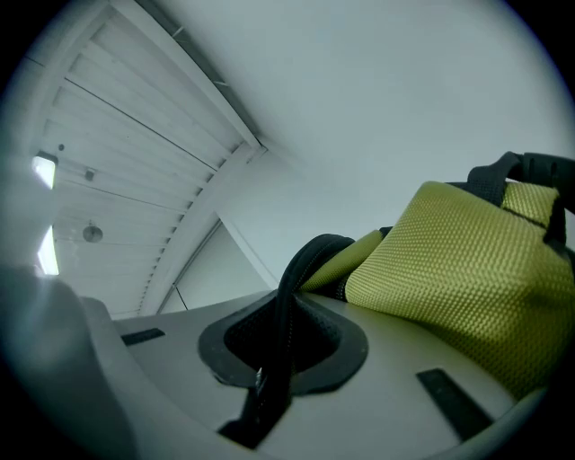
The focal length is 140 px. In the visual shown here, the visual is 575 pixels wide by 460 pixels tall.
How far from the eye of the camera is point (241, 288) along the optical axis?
143.0cm

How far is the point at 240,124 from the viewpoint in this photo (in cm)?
104.8

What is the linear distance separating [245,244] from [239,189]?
25.20 inches

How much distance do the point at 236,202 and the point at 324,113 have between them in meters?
1.26

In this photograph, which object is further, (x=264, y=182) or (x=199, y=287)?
(x=199, y=287)

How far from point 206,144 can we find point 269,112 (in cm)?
78.0

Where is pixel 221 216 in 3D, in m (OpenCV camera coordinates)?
(-0.790, -0.104, 1.505)

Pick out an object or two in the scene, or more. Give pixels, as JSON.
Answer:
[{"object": "black loop handle", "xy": [292, 296]}]

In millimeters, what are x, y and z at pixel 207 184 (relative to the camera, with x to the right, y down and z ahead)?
(-1004, -509, 1493)

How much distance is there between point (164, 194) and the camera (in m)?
1.16

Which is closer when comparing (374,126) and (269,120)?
(374,126)

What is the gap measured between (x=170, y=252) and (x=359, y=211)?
2417 mm

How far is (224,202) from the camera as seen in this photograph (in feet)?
4.99

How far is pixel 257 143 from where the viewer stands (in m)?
1.33

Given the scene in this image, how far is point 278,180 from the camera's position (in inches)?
53.64

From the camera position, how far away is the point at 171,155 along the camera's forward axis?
95.4 cm

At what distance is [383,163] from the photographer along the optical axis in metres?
0.43
